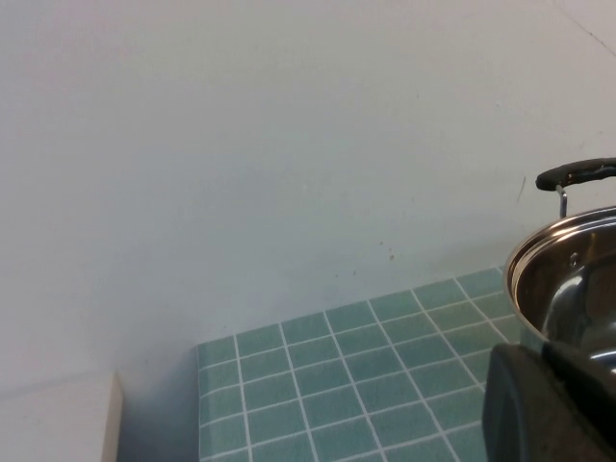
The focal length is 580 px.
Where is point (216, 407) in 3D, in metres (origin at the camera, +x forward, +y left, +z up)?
(0.545, 0.083, -0.158)

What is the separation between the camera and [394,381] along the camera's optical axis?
53.2 centimetres

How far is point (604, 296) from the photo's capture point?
45.8 cm

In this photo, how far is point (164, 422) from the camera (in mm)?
675

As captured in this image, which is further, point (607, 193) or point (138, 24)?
point (607, 193)

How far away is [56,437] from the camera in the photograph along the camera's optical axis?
21.91 inches

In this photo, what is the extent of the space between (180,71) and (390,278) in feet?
1.010

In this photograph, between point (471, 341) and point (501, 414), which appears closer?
point (501, 414)

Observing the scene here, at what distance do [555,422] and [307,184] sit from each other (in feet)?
1.644

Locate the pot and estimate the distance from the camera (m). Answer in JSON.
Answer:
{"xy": [568, 279], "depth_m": 0.448}

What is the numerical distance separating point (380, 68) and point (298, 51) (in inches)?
3.08

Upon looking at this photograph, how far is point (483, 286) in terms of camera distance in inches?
25.28

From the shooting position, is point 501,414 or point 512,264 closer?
point 501,414

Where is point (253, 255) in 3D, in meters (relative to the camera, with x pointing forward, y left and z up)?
(0.601, 0.053, -0.018)

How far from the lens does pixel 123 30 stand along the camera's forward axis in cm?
48.6

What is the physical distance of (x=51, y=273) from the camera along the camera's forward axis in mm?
573

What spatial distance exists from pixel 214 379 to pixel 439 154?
32.0 cm

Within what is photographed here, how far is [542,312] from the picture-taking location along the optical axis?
0.434 metres
